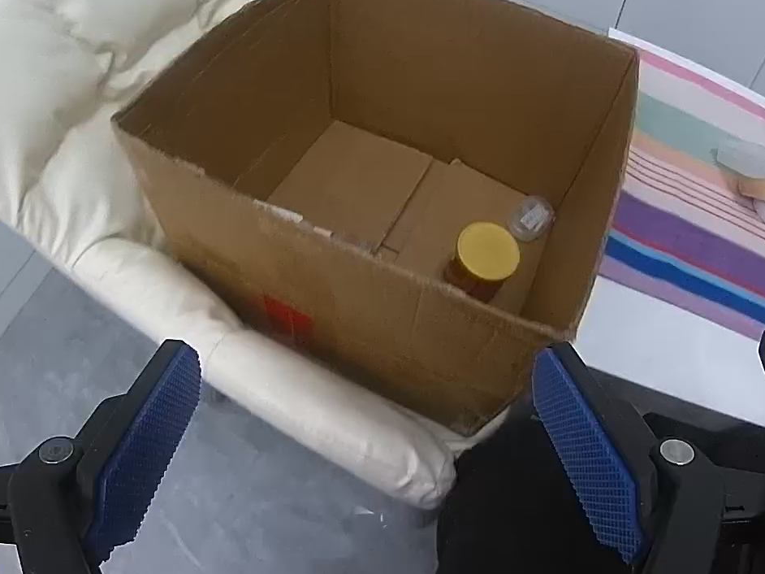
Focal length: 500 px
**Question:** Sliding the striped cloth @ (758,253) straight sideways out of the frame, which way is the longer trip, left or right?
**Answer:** left

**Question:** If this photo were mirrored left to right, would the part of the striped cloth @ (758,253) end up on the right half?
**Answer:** no

